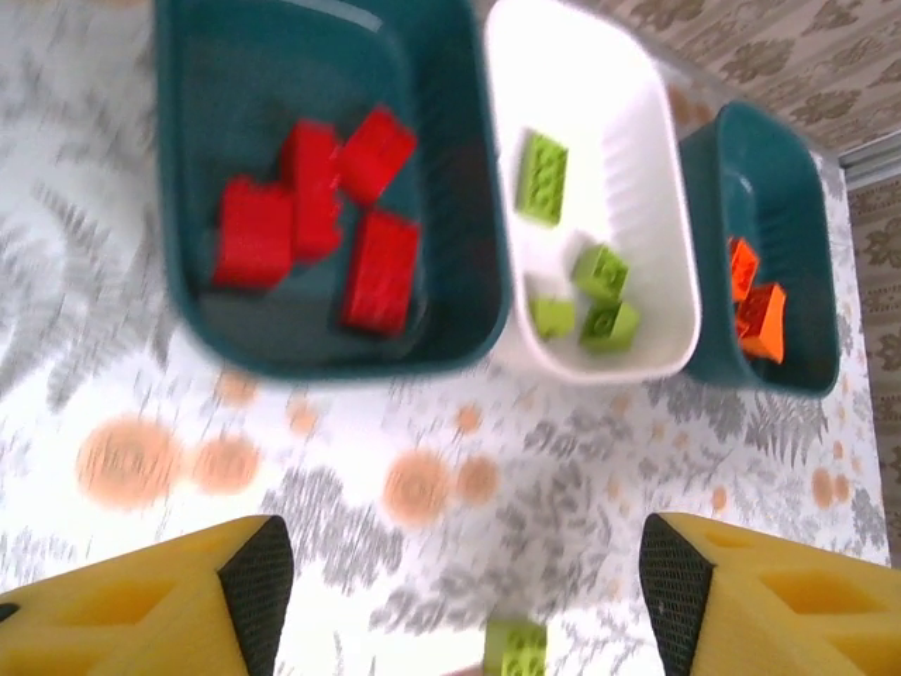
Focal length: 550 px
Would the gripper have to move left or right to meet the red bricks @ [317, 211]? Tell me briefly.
Relative to my fingers, the red bricks @ [317, 211] is on my left.
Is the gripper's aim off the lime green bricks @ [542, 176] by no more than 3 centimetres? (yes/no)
no
